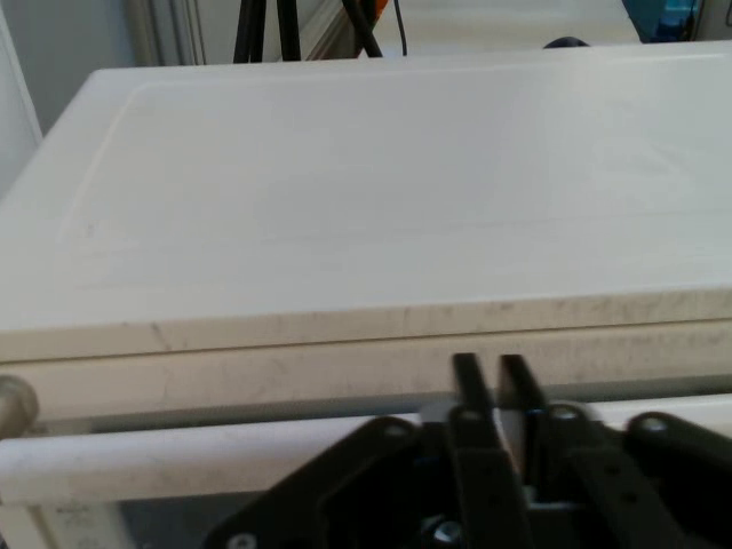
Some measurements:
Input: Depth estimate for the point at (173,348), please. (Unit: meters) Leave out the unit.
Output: 0.275
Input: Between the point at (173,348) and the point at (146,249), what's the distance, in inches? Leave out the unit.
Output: 2.3
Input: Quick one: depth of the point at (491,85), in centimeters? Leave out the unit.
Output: 46.9
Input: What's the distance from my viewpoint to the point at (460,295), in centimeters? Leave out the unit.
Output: 27.6
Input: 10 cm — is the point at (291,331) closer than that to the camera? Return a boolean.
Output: false
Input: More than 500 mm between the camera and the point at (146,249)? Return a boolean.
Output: false
